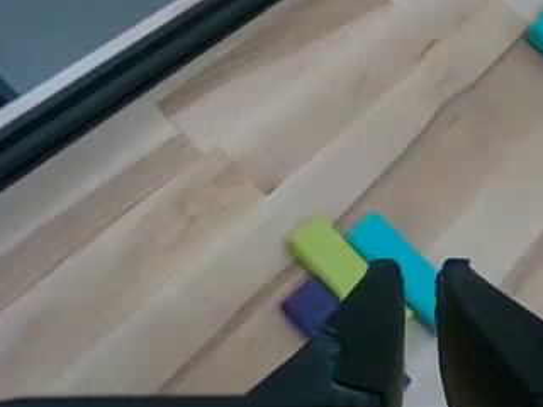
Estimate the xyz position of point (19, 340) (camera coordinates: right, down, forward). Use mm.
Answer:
(-121, 67, 297)

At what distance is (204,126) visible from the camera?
0.338m

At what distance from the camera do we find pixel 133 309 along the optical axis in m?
0.303

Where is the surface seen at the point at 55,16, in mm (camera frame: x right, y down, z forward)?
(-491, -435, 1360)

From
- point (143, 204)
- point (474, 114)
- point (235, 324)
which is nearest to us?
point (235, 324)

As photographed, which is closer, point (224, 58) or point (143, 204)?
point (143, 204)

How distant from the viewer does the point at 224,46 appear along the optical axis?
0.357 metres

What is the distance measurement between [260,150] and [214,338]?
0.363 ft

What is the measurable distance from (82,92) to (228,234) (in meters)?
0.115

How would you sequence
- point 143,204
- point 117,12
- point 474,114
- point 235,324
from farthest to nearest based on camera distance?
point 117,12 → point 474,114 → point 143,204 → point 235,324

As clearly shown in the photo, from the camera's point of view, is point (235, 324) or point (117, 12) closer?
point (235, 324)

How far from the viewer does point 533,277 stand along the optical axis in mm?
310

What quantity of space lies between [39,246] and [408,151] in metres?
0.213

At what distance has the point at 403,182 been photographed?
32.9 cm

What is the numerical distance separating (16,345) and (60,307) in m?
0.025

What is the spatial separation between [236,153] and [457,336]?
0.261 metres

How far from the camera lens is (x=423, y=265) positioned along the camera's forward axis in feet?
0.977

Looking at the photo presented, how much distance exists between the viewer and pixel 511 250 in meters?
0.315

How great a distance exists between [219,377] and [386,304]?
0.226 meters

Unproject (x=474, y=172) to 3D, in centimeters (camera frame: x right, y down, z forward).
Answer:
(12.8, -2.0, 33.2)

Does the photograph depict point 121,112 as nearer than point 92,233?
No

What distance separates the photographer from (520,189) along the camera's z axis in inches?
12.93

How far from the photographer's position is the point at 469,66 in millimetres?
358
